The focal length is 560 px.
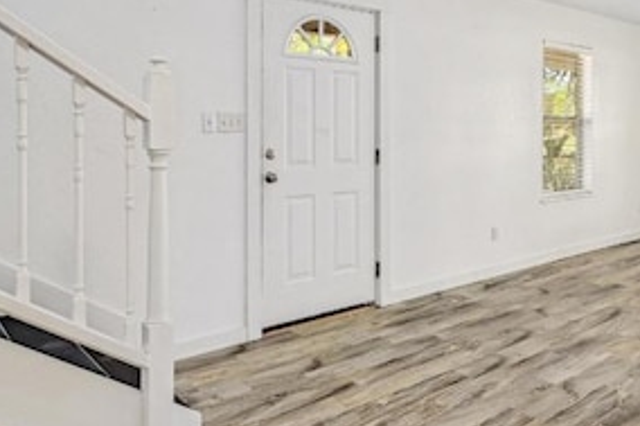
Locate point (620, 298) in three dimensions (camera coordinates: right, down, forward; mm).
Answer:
(2246, 614, 4005)

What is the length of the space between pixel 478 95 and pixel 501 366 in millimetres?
2301

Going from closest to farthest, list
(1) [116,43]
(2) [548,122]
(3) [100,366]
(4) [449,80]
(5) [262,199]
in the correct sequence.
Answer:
(3) [100,366] < (1) [116,43] < (5) [262,199] < (4) [449,80] < (2) [548,122]

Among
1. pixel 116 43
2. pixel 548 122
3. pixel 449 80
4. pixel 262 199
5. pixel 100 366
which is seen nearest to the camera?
pixel 100 366

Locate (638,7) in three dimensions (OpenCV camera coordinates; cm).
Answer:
(309, -198, 480)

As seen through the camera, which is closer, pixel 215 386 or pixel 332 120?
pixel 215 386

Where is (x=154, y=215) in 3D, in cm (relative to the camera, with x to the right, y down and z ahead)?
(-57, -1, 209)

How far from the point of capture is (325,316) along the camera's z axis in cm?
384

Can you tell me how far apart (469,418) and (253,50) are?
226cm

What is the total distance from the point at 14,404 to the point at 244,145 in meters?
1.79

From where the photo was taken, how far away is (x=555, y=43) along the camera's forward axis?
4.87 m

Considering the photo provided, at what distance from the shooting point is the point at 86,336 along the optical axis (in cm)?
199

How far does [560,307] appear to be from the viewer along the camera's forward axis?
3.86 metres

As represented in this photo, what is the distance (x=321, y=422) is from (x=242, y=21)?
2168 mm

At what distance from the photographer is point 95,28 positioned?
2.83 m

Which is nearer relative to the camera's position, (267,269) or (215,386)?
(215,386)

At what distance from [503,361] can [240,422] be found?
140 centimetres

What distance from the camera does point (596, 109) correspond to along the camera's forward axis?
5335 millimetres

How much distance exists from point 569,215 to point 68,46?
14.8 feet

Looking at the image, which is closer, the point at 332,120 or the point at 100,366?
the point at 100,366

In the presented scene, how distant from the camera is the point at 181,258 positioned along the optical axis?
10.6ft

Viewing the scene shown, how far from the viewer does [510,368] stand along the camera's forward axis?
2.96m

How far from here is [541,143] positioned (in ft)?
16.1
